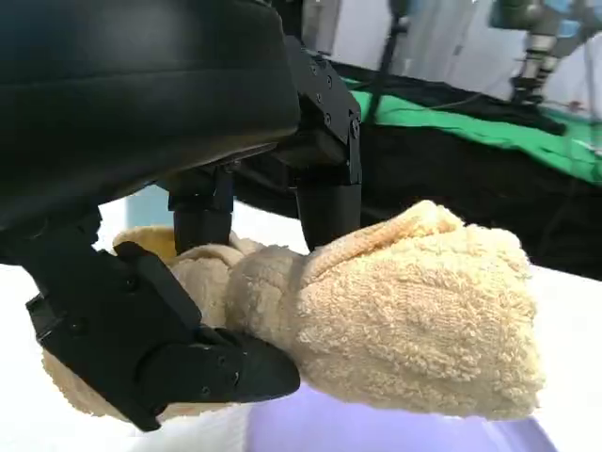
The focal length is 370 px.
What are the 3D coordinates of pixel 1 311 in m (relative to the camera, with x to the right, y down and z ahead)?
(-0.248, 0.069, 0.299)

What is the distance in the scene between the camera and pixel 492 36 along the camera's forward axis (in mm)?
1593

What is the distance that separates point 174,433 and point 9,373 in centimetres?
12.5

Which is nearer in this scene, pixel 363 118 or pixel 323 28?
pixel 363 118

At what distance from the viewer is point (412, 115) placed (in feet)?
2.61

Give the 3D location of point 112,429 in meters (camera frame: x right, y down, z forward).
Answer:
(-0.120, 0.126, 0.226)

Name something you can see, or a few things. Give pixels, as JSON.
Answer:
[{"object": "towel", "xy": [405, 311]}]

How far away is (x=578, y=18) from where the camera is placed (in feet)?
3.28

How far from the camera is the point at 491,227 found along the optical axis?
78.5 cm

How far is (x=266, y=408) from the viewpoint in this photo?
0.24 meters

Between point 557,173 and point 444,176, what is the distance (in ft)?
0.68

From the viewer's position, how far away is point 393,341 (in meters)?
0.11

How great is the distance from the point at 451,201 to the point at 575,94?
1102mm

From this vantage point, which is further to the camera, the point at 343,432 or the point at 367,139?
the point at 367,139

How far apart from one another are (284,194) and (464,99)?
0.60 meters

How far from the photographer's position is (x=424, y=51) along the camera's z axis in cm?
170.0

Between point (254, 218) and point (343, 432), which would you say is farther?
point (254, 218)

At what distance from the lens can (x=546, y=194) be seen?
28.76 inches
